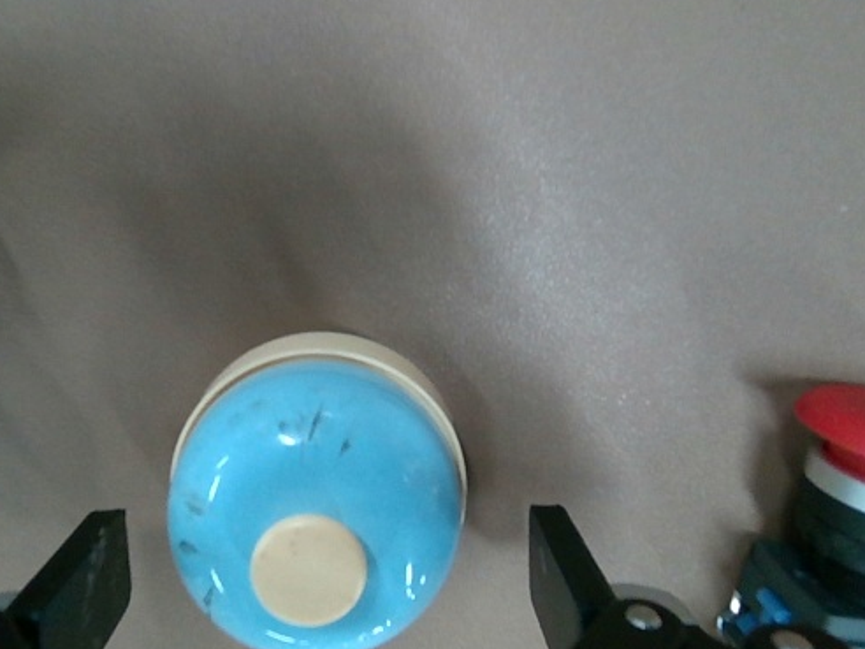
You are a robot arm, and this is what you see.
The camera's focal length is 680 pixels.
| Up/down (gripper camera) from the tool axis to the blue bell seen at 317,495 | Up |
